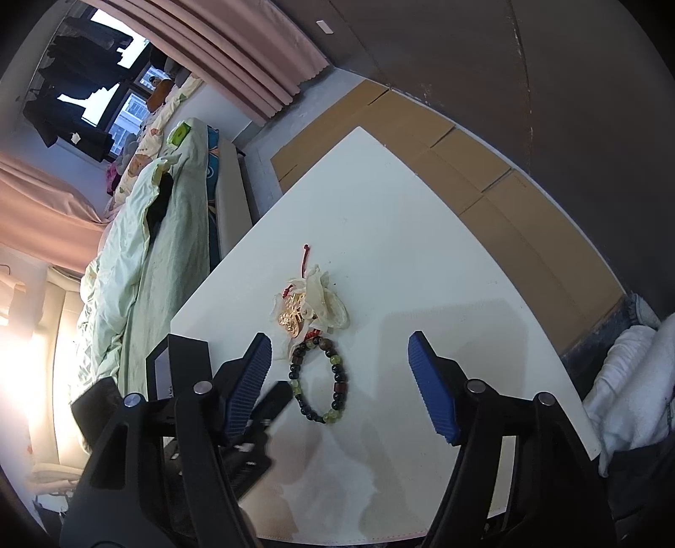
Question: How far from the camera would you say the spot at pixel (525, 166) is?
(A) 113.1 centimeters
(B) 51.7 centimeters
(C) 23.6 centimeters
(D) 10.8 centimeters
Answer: B

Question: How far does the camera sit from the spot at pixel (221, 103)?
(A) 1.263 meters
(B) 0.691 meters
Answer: A

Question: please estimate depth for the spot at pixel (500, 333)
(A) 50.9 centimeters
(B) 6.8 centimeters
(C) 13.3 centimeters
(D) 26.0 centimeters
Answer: C

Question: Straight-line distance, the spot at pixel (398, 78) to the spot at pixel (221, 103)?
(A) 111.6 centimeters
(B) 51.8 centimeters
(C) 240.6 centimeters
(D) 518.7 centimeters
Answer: A

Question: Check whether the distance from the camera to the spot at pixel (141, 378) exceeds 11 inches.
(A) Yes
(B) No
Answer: A

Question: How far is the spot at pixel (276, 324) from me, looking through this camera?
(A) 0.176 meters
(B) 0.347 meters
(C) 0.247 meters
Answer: C

